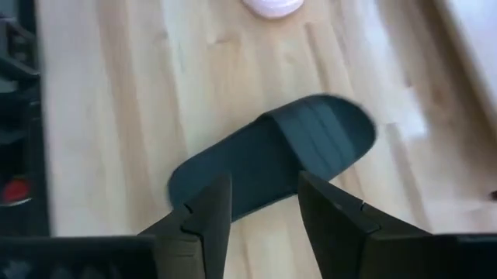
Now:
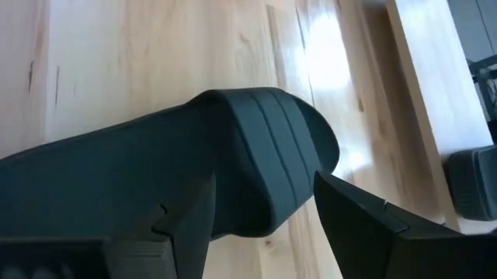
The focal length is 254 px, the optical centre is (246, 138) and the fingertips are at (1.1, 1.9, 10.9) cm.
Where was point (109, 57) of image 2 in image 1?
[206, 100]
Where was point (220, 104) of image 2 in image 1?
[270, 119]
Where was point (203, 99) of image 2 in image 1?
[260, 119]
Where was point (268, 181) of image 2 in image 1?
[308, 163]
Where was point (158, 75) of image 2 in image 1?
[235, 103]
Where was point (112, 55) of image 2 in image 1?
[207, 98]
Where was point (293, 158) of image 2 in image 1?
[326, 145]
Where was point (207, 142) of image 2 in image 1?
[268, 143]
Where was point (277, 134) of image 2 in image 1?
[311, 131]
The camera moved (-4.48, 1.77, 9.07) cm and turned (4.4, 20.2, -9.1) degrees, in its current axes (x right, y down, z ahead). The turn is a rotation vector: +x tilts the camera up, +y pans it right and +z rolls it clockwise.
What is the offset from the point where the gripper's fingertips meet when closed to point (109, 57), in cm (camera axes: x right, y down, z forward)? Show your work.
Same point in image 1: (206, 100)
Lens distortion: small
Corrected for the turn = (206, 100) rotated by (-4.4, -20.2, 9.1) degrees = (112, 102)
Shift in y = 102 − 57 = 45 px
Pixels from centre = 102 − 138 = -36 px
Depth = (focal length × move down − pixels from centre × move ahead) / shift = (254 × 1.77 − (-36) × 9.07) / 45 = (449.58 − (-326.52)) / 45 = 776.1 / 45 = 17.2 cm
Right of the camera ≈ -9.4 cm
Down from the camera ≈ -5.5 cm
Offset = (right, down, depth) − fingertips = (-9.4, -5.5, 17.2) − (1.1, 1.9, 10.9) = (-10.5, -7.4, 6.3) cm
Would the fingertips close on that exact spot? no
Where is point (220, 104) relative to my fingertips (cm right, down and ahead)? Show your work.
Same point in image 1: (270, 119)
Lens distortion: small
Corrected for the turn = (270, 119) rotated by (-4.4, -20.2, 9.1) degrees = (181, 135)
Shift in x = 181 − 220 = -39 px
Pixels from centre = 181 − 246 = -65 px
Depth = (focal length × move right − pixels from centre × move ahead) / shift = (254 × (-4.48) − (-65) × 9.07) / (-39) = (-1137.92 − (-589.55)) / (-39) = -548.37 / (-39) = 14.1 cm
Right of the camera = (x − centre x) × depth / focal length = (220 − 246) × 14.1 / 254 = -1.4 cm
Down from the camera = (y − centre y) × depth / focal length = (104 − 138) × 14.1 / 254 = -1.9 cm
Offset = (right, down, depth) − fingertips = (-1.4, -1.9, 14.1) − (1.1, 1.9, 10.9) = (-2.5, -3.8, 3.2) cm
Would the fingertips close on that exact spot? no
